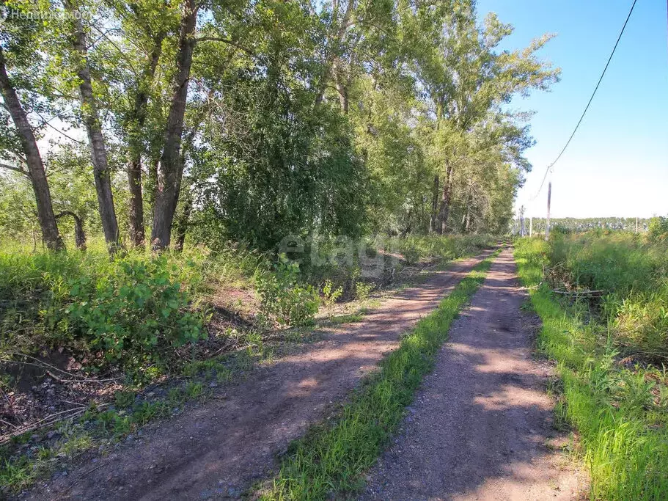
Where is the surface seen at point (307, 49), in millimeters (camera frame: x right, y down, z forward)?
(-747, -5756, 9851)

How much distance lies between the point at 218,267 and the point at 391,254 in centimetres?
1013

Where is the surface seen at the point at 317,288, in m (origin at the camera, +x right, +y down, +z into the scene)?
(-0.40, 0.97, 8.75)

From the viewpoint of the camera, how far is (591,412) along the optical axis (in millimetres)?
3276

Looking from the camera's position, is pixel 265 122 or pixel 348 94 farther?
pixel 348 94

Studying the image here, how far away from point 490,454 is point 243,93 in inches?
381

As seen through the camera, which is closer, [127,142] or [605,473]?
[605,473]

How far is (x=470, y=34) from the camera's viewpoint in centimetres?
2269

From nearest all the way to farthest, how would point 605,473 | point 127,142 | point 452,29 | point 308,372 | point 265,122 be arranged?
1. point 605,473
2. point 308,372
3. point 127,142
4. point 265,122
5. point 452,29

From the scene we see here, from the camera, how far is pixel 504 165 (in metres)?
26.9

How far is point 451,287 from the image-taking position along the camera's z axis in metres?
11.4

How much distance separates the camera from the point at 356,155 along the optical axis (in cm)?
1215

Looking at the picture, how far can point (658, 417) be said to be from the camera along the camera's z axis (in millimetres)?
3227

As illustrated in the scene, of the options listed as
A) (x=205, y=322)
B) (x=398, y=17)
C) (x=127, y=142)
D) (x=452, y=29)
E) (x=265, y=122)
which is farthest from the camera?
(x=452, y=29)

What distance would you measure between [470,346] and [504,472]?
10.1 feet

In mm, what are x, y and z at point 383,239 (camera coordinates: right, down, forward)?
(2531, -557, 17283)

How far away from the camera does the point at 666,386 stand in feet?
12.5

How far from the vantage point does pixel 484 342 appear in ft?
19.5

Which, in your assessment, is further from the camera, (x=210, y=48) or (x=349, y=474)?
(x=210, y=48)

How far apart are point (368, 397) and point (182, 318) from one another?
259cm

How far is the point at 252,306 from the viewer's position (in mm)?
6994

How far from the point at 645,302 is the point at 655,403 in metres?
2.88

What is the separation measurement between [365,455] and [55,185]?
1245 cm
